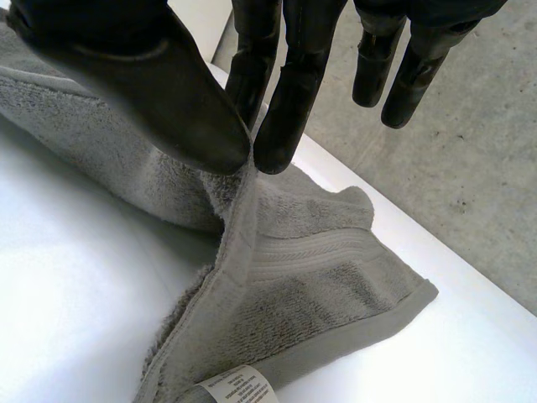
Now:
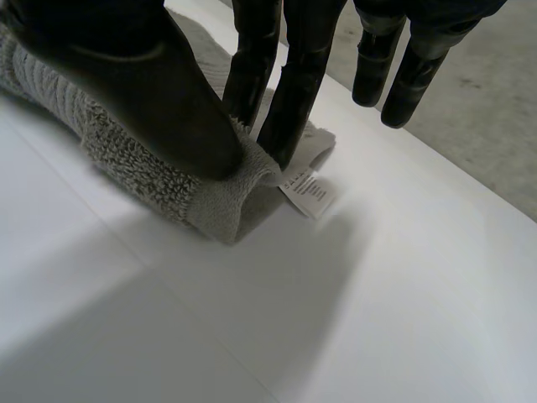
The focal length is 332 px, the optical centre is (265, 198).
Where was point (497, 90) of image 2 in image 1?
out of view
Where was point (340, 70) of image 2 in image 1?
[451, 236]
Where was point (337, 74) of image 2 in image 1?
[448, 239]
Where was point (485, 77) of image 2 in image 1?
out of view
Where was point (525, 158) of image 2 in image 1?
out of view
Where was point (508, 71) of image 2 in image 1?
out of view
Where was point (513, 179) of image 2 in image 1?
out of view
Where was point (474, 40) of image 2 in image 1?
out of view
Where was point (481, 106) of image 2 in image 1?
out of view
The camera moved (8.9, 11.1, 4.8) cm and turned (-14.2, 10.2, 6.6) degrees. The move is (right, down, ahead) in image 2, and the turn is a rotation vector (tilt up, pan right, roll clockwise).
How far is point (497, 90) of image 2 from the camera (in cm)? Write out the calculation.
Match in image 1: out of view, so can't triangulate
Depth ≈ 48.7 cm
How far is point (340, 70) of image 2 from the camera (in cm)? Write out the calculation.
Match in image 1: (451, 236)
Lens distortion: small
With the camera's turn undone = (451, 236) rotated by (14.2, -10.2, -6.6) degrees = (379, 137)
Disparity in y = 137 - 70 = 67 px
Pixels from centre = 137 - 198 = -61 px
Depth = (focal length × move down - pixels from centre × move ahead) / disparity = (332 × 11.1 - (-61) × 4.8) / 67 = (3685.2 - (-292.8)) / 67 = 3978 / 67 = 59.4 cm
